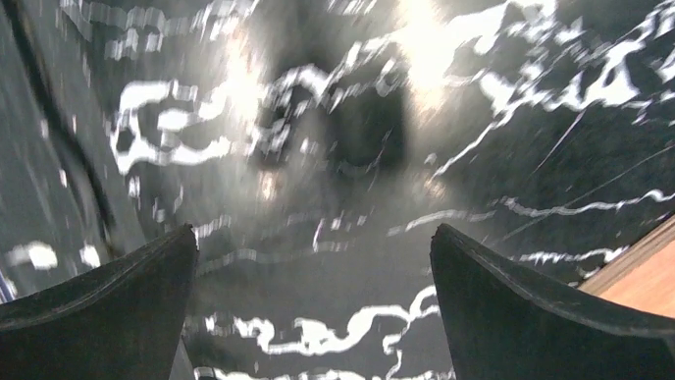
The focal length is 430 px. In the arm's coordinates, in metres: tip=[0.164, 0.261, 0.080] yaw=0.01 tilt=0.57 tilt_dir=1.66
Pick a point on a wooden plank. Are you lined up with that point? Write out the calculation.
Wooden plank: pixel (668, 278)
Going straight down, the gripper lands at: (308, 171)
Error right in the picture ≈ 0.180 m
Error up in the picture ≈ -0.049 m
Picture right, in the arm's axes = (cos(yaw), sin(yaw)) = (cos(0.01), sin(0.01)) = (1.000, 0.010)
Picture up, in the arm's axes = (-sin(yaw), cos(yaw)) = (-0.010, 1.000)
Move = error right * picture right + error up * picture up = 0.180 * (1.000, 0.010) + (-0.049) * (-0.010, 1.000) = (0.180, -0.047) m
Goal = tip + move = (0.164, 0.261) + (0.180, -0.047) = (0.344, 0.214) m
Length of the move = sqrt(0.180^2 + (-0.047)^2) = 0.186 m
Lined up (within 0.02 m)? 0.186 >= 0.02, so no
